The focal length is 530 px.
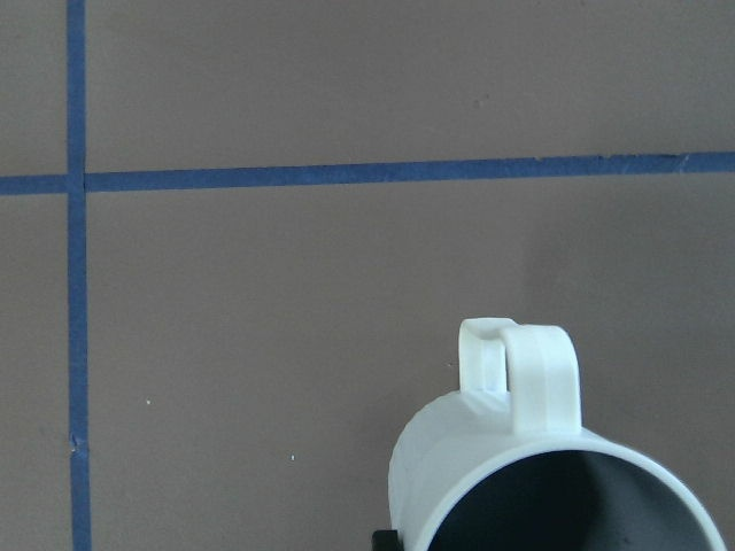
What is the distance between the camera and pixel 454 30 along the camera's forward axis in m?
0.268

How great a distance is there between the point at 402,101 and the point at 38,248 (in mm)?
203

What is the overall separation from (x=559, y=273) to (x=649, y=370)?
6.4 cm

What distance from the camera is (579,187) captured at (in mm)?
264

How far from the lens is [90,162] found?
0.277m

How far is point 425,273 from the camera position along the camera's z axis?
268mm

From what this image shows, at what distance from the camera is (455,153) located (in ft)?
0.879

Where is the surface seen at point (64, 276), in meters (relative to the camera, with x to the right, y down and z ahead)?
(-0.157, -0.001, 0.276)

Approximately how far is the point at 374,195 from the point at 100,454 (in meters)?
0.194

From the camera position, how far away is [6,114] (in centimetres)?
27.8

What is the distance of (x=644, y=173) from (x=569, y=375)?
0.411 ft

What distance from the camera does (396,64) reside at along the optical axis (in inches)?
10.63

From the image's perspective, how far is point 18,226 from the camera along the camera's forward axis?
277 millimetres

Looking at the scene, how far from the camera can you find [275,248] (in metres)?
0.272

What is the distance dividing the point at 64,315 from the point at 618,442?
0.287 meters

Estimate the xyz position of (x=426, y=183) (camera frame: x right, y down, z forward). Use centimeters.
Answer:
(2.9, -4.8, 26.8)

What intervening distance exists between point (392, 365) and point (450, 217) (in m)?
0.080

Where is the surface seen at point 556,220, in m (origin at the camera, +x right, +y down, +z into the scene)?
(0.093, -0.029, 0.265)
